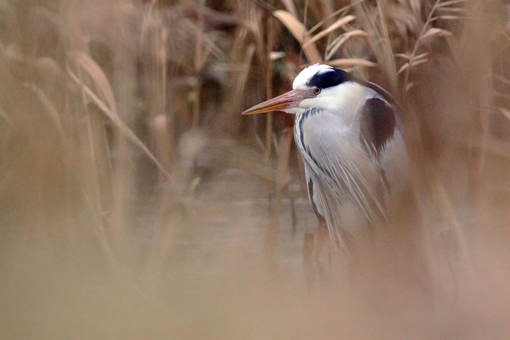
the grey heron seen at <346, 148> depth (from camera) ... 111.2 centimeters
